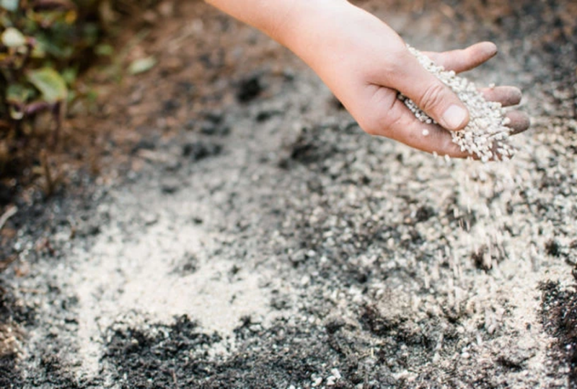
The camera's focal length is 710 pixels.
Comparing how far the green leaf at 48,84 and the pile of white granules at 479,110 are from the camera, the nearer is the pile of white granules.
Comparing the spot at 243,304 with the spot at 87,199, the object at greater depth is the spot at 87,199.
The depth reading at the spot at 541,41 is 0.723 metres.
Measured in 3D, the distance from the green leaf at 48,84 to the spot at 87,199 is 0.113 metres.
